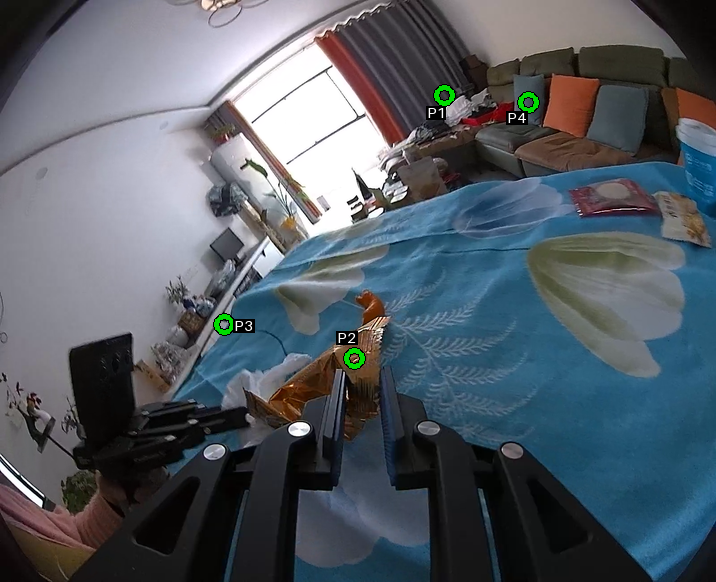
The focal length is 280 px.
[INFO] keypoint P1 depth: 8.2 ft.
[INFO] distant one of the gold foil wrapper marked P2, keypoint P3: Keypoint P3.
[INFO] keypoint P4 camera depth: 3.9 ft.
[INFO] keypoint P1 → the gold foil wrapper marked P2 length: 12.1 ft.
